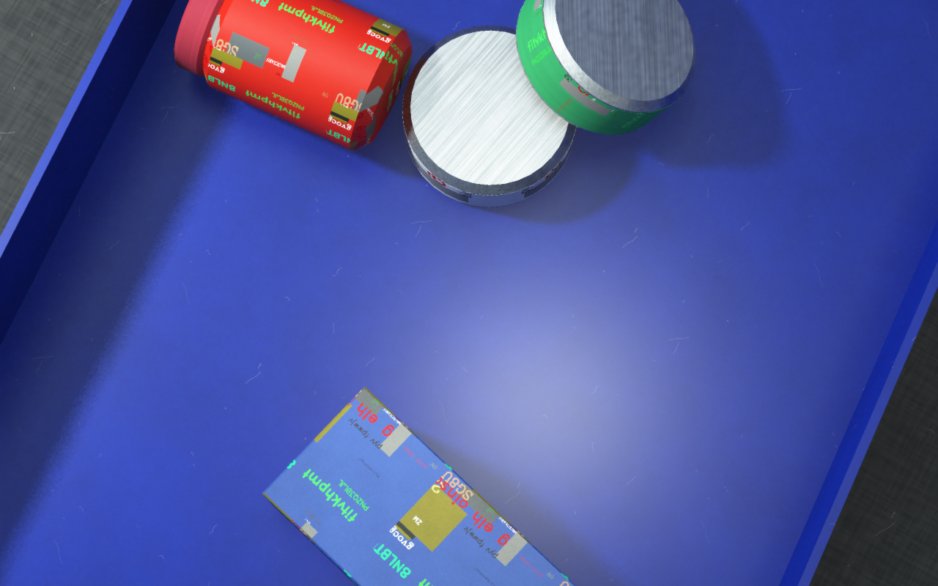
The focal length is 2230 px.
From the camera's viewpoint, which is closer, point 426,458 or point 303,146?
point 426,458

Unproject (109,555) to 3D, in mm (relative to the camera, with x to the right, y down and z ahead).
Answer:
(-172, 126, 1067)

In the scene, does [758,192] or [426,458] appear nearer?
[426,458]

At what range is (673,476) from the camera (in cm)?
107.6

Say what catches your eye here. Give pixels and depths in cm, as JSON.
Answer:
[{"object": "jar", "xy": [300, 61], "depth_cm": 104.9}]

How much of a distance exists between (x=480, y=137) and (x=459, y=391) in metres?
0.124

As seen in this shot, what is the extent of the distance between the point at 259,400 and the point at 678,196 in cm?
22.9

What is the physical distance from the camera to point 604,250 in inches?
43.15

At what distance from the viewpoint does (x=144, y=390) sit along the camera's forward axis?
42.61 inches

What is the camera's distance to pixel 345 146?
1074 mm

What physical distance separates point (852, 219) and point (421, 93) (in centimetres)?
22.2

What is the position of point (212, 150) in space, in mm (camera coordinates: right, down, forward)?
(-127, -71, 1105)

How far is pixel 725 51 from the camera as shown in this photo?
3.659 ft

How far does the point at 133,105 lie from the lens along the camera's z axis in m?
1.109

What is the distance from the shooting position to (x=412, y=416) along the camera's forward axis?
108.0 centimetres

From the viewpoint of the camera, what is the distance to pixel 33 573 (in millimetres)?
1065

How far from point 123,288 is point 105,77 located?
0.106 meters
